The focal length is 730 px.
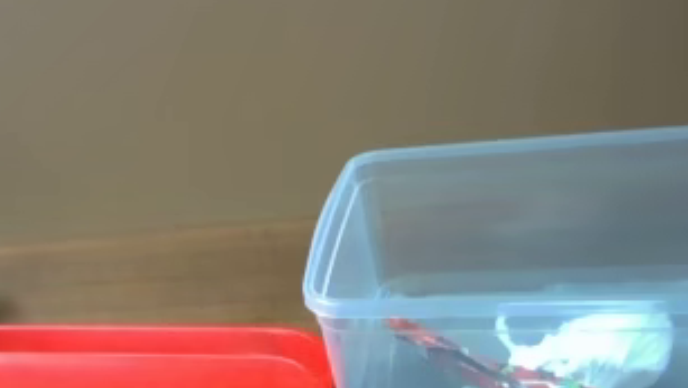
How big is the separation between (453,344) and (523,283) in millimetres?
194

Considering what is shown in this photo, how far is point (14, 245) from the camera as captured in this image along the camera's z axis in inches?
26.18

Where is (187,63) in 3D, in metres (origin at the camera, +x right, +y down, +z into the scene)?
(-0.129, -0.106, 0.594)

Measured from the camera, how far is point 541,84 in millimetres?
584

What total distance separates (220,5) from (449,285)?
281mm

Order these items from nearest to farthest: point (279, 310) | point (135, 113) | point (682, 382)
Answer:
point (682, 382)
point (279, 310)
point (135, 113)

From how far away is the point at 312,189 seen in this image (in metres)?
0.630

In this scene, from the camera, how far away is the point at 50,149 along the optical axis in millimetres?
630

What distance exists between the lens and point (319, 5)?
57.1cm

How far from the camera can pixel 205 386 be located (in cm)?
42.7

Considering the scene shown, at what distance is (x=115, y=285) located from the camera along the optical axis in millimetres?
564

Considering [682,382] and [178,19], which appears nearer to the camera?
[682,382]

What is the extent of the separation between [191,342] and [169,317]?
0.195 feet

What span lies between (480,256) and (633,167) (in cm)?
10.4

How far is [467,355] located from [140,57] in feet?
1.331

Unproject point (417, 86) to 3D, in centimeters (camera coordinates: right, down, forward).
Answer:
(5.7, -8.4, 59.0)

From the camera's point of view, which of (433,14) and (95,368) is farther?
(433,14)

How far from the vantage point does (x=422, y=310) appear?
295 millimetres

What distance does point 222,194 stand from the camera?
0.637 meters

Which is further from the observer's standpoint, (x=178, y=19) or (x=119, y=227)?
(x=119, y=227)

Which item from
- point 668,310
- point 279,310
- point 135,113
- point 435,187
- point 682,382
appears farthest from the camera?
point 135,113

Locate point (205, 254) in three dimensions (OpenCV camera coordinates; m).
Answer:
(-0.116, 0.050, 0.596)

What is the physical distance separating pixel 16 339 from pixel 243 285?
16.5cm
